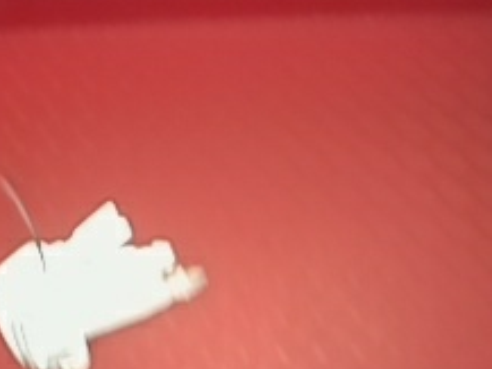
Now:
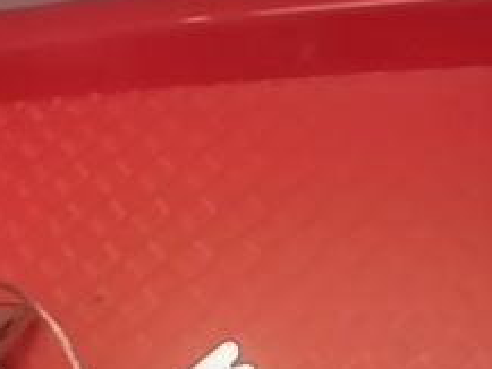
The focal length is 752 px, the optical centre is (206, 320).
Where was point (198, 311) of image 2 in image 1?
[87, 187]
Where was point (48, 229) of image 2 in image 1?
out of view
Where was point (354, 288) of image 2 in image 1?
[193, 168]
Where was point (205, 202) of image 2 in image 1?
[86, 111]
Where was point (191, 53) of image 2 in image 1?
[70, 2]
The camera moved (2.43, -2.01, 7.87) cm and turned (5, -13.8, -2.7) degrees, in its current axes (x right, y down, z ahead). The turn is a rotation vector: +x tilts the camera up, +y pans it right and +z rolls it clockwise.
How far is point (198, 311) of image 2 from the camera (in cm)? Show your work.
In image 1: (87, 187)
Lens distortion: small
Corrected for the turn = (87, 187) rotated by (-5, 13.8, 2.7) degrees = (274, 254)
Shift in x = 274 - 198 = 76 px
Pixels from centre = 274 - 206 = 68 px
Depth = (focal length · move right - pixels from centre · move ahead) / shift = (752 · 2.43 - 68 · 7.87) / 76 = (1827.36 - 535.16) / 76 = 1292.2 / 76 = 17.0 cm
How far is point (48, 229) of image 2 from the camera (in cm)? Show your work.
In image 1: out of view, so can't triangulate
Depth by eye ≈ 18.5 cm
